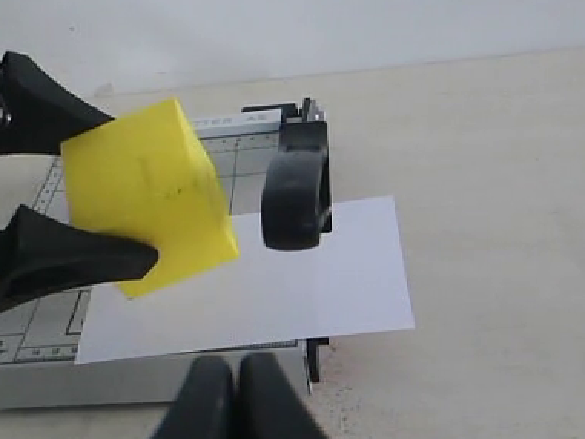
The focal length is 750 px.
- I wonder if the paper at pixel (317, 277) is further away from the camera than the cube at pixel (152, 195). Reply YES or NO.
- YES
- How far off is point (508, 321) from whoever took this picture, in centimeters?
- Close to 40.5 cm.
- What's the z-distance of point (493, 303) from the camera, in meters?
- The depth is 0.418 m.
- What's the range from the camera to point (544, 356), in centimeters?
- About 38.5 cm from the camera.
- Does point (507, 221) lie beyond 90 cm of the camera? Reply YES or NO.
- NO
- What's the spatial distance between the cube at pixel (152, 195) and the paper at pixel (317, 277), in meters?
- My estimate is 0.121 m.
